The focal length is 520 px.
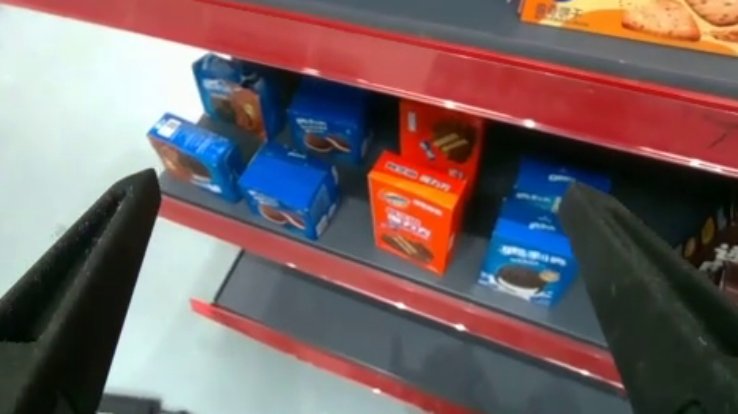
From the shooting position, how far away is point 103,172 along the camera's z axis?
1495 millimetres

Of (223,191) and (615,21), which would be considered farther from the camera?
(223,191)

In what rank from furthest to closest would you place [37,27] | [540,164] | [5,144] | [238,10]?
[37,27] → [5,144] → [540,164] → [238,10]

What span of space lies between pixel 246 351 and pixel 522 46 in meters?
1.00

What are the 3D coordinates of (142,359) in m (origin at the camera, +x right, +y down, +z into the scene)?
(-0.529, 0.358, 1.151)

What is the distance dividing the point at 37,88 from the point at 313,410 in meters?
1.46

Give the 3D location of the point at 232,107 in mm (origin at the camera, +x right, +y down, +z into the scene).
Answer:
(-219, -159, 815)

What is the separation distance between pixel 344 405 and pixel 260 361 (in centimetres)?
21.2

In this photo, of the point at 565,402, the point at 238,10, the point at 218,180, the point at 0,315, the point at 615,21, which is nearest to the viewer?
the point at 0,315

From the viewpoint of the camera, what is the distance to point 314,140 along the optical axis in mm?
788

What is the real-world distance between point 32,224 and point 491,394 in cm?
132.4

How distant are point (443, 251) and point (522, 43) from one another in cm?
35.6

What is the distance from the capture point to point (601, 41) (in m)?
0.32

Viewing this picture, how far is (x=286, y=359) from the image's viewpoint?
3.739ft

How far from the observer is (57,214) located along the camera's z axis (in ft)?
4.69

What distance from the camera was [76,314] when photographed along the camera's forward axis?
0.08 metres

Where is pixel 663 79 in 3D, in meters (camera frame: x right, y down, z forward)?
(0.162, -0.071, 0.304)

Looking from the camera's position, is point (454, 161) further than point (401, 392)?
No

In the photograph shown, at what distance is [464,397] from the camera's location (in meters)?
1.03

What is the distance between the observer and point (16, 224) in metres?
1.42

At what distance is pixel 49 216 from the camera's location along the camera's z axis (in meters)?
1.43

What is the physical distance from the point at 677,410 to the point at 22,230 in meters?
1.70

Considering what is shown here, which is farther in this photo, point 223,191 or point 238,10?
point 223,191
